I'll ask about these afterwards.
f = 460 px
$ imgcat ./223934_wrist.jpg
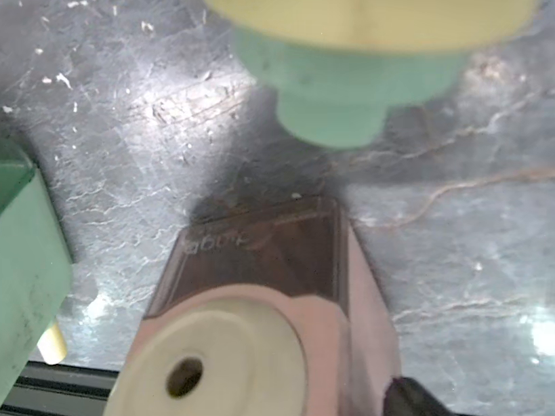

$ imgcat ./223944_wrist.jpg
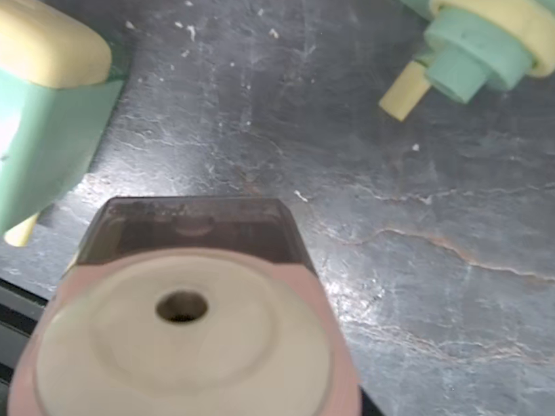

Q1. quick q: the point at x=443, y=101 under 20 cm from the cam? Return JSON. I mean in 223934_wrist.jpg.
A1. {"result": true}

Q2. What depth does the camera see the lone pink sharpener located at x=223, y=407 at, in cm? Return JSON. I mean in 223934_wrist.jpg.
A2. {"result_cm": 9.2}

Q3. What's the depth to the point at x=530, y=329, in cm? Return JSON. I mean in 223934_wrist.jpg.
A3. {"result_cm": 16.1}

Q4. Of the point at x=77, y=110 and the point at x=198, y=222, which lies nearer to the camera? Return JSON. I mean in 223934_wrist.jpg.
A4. {"result": "point at x=77, y=110"}

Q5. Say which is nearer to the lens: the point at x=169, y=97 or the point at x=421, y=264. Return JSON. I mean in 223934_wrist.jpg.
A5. {"result": "point at x=169, y=97"}

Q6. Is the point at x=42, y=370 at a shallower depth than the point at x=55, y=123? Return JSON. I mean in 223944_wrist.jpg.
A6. {"result": true}

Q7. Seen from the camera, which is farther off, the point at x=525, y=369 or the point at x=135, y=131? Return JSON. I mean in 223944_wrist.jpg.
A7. {"result": "point at x=525, y=369"}

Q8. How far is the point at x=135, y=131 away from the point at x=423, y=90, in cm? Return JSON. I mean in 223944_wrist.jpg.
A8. {"result_cm": 11.8}

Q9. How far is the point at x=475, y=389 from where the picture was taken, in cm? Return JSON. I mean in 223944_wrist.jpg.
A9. {"result_cm": 23.0}

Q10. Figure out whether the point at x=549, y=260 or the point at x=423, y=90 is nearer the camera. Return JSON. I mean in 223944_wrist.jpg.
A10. {"result": "point at x=423, y=90"}

